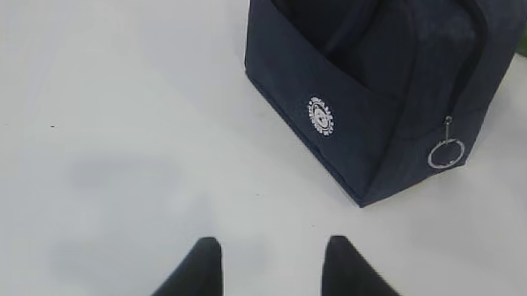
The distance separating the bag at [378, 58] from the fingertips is 22.4 cm.
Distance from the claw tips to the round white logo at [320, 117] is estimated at 27.8 cm.
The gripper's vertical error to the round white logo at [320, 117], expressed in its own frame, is 4.4 cm down.
